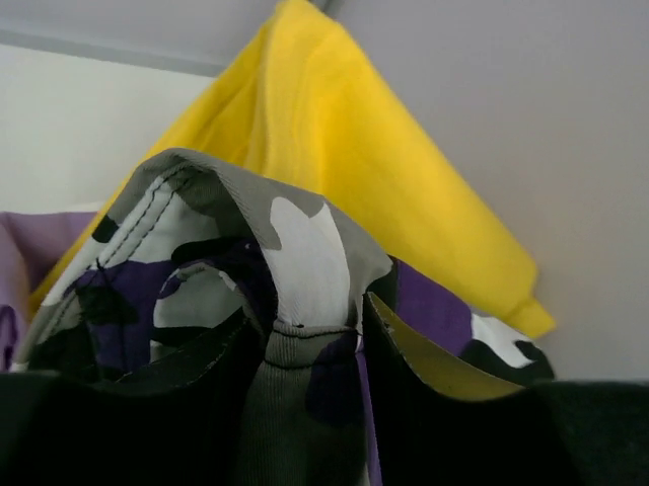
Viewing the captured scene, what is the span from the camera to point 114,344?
122 millimetres

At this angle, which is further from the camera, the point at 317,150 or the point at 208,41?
the point at 208,41

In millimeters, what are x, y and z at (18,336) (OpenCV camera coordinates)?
(-99, 29, 127)

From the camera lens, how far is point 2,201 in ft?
1.085

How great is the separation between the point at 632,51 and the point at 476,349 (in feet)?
0.621

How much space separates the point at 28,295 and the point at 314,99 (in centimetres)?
15.4

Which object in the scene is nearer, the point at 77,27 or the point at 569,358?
the point at 569,358

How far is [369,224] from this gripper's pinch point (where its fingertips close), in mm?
97

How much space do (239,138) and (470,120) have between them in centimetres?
19.6

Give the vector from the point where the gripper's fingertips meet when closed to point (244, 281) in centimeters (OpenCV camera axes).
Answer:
(-2.0, -1.0, -3.3)

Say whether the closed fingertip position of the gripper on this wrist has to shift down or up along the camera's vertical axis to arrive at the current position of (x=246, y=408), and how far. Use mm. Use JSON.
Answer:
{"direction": "down", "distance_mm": 20}

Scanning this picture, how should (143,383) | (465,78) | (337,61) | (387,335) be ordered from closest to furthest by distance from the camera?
1. (143,383)
2. (387,335)
3. (337,61)
4. (465,78)

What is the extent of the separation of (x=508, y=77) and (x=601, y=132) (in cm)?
8.0

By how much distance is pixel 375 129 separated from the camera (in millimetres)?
217

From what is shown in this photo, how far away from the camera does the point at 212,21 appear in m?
0.451

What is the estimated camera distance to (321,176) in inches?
9.06

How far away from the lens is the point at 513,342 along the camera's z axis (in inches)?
8.71

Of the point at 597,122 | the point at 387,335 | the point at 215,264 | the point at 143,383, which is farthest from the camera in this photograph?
the point at 597,122

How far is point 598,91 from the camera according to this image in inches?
9.26

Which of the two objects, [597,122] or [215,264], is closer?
[215,264]

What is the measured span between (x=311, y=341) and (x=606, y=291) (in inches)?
8.81

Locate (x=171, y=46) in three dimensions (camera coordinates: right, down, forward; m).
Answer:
(-0.181, -0.237, 0.466)

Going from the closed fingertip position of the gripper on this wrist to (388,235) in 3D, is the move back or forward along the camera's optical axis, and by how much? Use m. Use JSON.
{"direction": "forward", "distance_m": 0.083}

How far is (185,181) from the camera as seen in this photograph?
0.396 feet

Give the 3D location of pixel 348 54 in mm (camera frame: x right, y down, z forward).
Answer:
(13, -101, 208)

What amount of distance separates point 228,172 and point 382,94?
0.138 m

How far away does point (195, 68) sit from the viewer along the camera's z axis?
0.484 m
